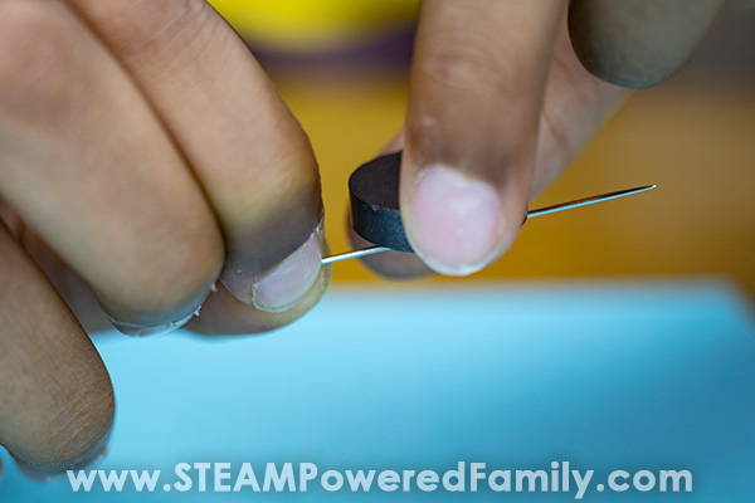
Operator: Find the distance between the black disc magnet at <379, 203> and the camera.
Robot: Its depth is about 14 cm.
